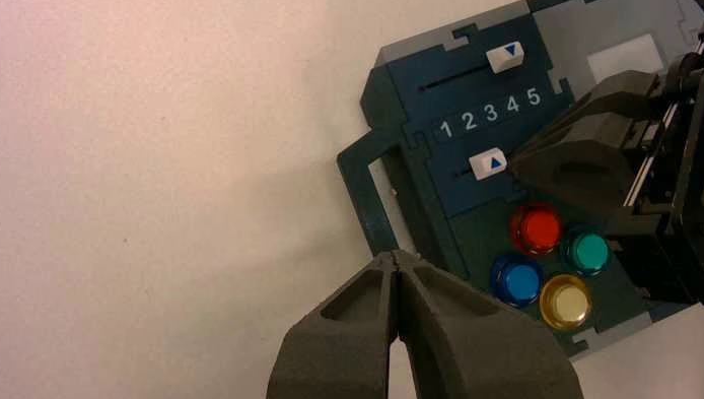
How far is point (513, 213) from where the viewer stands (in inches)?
10.45

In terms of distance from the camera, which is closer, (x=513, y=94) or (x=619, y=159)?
(x=619, y=159)

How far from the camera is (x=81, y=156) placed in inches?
13.12

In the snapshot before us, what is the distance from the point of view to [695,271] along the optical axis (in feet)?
0.449

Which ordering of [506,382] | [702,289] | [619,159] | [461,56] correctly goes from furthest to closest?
[461,56] → [619,159] → [702,289] → [506,382]

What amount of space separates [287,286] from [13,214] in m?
0.208

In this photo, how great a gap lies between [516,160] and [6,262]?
361 millimetres

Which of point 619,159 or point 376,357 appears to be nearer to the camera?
point 376,357

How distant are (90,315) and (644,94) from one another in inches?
14.81

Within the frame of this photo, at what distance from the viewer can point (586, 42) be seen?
0.901ft

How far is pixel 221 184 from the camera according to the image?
34.0cm

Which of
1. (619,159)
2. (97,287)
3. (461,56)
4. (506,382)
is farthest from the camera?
(97,287)

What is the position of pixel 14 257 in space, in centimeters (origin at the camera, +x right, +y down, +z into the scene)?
(-24.7, 4.2, 32.7)

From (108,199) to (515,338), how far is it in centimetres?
33.2

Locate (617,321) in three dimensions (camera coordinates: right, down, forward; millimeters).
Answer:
(165, 76, 267)

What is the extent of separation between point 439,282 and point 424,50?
19.4cm

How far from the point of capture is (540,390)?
6.9cm

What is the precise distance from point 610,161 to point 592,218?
0.303 ft

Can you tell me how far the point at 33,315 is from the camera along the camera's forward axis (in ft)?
1.071

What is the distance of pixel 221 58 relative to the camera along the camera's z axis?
34.4 centimetres

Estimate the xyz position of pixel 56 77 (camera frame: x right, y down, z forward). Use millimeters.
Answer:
(-223, -92, 334)

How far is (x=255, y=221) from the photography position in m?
0.340
